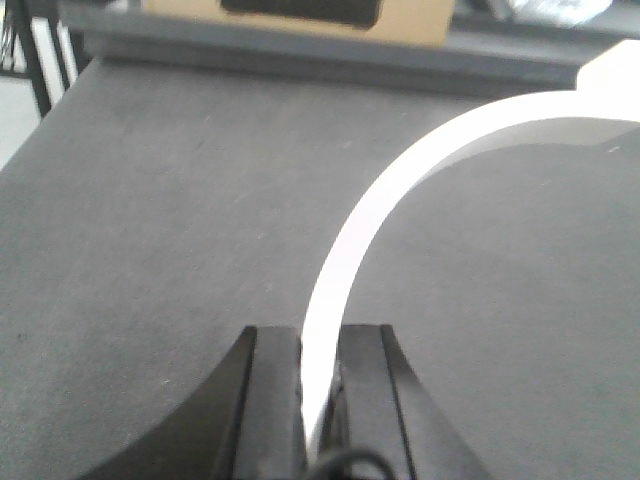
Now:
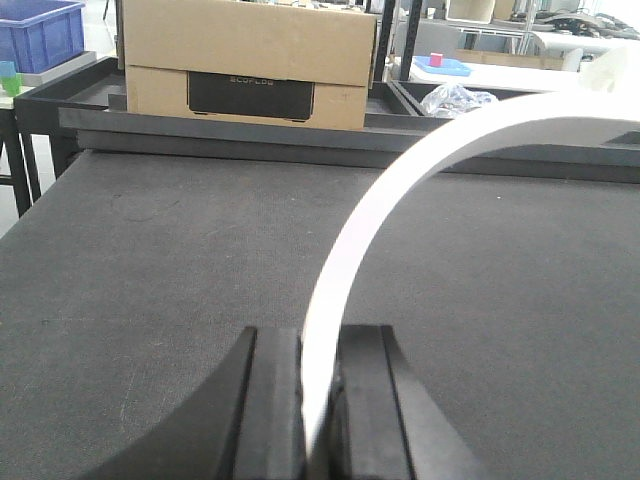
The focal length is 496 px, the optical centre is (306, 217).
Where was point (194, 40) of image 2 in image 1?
out of view
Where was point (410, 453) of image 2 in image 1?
on the gripper
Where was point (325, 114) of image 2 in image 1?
[396, 18]
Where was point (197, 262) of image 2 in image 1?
[221, 244]
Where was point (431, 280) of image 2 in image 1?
[526, 286]
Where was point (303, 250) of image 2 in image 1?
hidden
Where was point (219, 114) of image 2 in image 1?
[258, 17]
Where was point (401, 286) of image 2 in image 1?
[486, 295]
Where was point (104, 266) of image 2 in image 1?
[104, 245]
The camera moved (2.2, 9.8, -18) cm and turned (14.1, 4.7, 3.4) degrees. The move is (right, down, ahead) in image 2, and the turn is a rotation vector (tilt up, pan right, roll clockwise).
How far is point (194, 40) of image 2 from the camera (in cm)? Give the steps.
Same point in image 1: out of view, so can't triangulate
Depth ≈ 91.0 cm
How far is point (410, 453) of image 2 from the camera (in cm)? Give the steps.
Same point in image 1: it moves with the camera, so can't triangulate
Depth ≈ 7.0 cm
